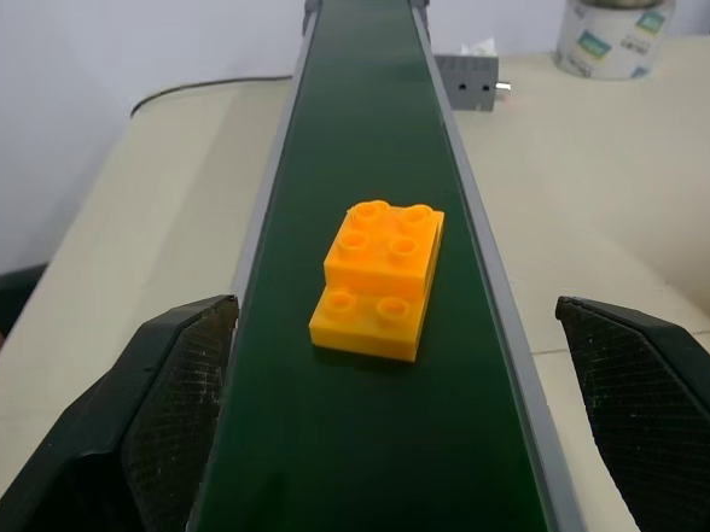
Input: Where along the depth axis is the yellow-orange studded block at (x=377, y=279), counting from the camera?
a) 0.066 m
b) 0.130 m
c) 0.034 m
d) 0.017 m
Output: b
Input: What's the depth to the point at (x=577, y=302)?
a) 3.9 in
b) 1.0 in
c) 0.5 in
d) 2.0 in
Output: a
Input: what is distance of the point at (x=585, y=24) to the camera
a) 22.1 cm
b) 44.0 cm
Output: b
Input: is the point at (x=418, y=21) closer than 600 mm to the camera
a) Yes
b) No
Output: a
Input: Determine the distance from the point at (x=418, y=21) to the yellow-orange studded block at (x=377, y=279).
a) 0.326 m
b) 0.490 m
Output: a
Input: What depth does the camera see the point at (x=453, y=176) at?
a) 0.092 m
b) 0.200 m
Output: b
